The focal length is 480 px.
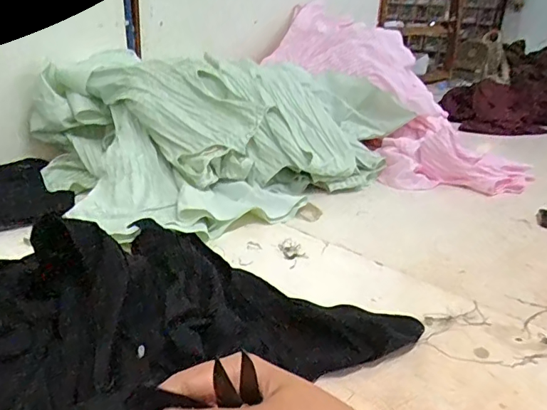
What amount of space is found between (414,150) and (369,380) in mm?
800

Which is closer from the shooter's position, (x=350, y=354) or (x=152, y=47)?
(x=350, y=354)

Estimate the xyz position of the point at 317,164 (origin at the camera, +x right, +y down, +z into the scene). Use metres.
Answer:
(0.094, -0.086, 1.036)

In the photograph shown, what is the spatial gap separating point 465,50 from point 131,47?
6.380 feet

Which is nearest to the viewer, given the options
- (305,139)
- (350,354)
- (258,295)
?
(350,354)

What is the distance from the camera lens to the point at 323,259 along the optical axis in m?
0.808

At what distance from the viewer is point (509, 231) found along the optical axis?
3.123 feet

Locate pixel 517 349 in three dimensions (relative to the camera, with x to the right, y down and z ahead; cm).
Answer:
(31.2, 18.5, 61.7)

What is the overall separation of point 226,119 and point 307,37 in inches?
27.67

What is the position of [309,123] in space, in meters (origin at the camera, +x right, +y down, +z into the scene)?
(0.087, -0.197, 1.169)

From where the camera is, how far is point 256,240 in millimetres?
855

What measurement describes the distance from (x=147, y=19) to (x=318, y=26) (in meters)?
0.566

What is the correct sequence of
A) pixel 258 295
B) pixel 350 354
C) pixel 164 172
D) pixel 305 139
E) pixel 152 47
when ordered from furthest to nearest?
pixel 152 47
pixel 305 139
pixel 164 172
pixel 258 295
pixel 350 354

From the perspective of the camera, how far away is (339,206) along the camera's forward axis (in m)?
1.038

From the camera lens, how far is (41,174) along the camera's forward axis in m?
1.026

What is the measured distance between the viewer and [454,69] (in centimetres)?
254.1

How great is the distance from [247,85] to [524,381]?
32.39 inches

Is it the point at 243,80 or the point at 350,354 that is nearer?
the point at 350,354

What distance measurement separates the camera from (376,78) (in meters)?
1.357

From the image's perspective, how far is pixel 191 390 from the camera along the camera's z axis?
23.2 centimetres

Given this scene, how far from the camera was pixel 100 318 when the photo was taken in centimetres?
53.4

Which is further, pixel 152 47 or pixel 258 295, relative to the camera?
pixel 152 47

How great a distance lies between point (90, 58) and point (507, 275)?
3.398ft
